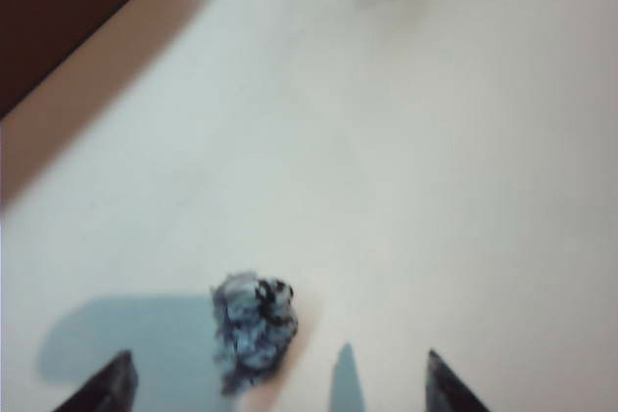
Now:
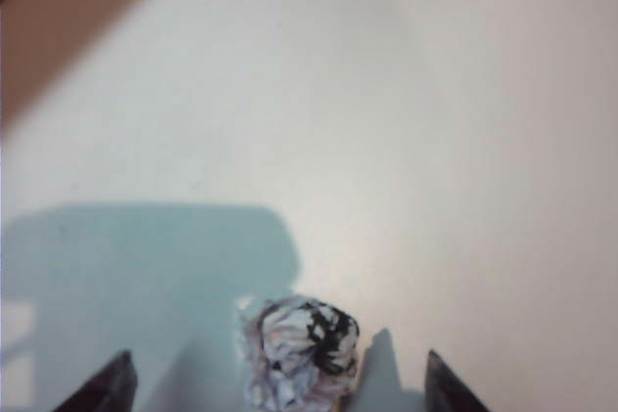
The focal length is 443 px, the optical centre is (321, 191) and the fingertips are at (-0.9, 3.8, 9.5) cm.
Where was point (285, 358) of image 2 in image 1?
[242, 317]
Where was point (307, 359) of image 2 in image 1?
[257, 316]
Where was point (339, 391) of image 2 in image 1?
[281, 341]
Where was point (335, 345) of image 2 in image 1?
[273, 300]
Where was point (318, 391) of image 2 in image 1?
[266, 340]
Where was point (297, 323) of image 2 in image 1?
[248, 288]
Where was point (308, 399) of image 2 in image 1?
[258, 346]
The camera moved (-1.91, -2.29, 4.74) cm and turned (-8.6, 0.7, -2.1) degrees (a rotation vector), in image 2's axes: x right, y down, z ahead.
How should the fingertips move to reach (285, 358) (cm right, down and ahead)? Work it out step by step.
Match in image 1: (242, 317)
Lens distortion: small
With the camera's turn undone = (242, 317) rotated by (8.6, -0.7, 2.1) degrees = (236, 245)
Parallax in y = 245 - 358 = -113 px
Pixels from centre = 245 - 191 = 54 px
Depth = (focal length * move down - pixels from centre * move ahead) / parallax = (443 * (-2.29) - 54 * 4.74) / (-113) = (-1014.47 - 255.96) / (-113) = -1270.43 / (-113) = 11.2 cm
Right of the camera = (x - centre x) * depth / focal length = (285 - 321) * 11.2 / 443 = -0.9 cm
Down from the camera = (y - centre y) * depth / focal length = (358 - 191) * 11.2 / 443 = 4.2 cm
Offset = (right, down, depth) - fingertips = (-0.9, 4.2, 11.2) - (-0.9, 3.8, 9.5) = (0.0, 0.4, 1.7) cm
Would closing now pinch that exact spot? maybe
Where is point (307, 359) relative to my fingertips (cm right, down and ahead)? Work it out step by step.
Match in image 1: (257, 316)
Lens distortion: small
With the camera's turn undone = (257, 316) rotated by (8.6, -0.7, 2.1) degrees = (250, 244)
Parallax in y = 244 - 359 = -115 px
Pixels from centre = 244 - 191 = 53 px
Depth = (focal length * move down - pixels from centre * move ahead) / parallax = (443 * (-2.29) - 53 * 4.74) / (-115) = (-1014.47 - 251.22) / (-115) = -1265.69 / (-115) = 11.0 cm
Right of the camera = (x - centre x) * depth / focal length = (307 - 321) * 11.0 / 443 = -0.3 cm
Down from the camera = (y - centre y) * depth / focal length = (359 - 191) * 11.0 / 443 = 4.2 cm
Offset = (right, down, depth) - fingertips = (-0.3, 4.2, 11.0) - (-0.9, 3.8, 9.5) = (0.6, 0.4, 1.5) cm
Would closing now pinch that exact spot? maybe
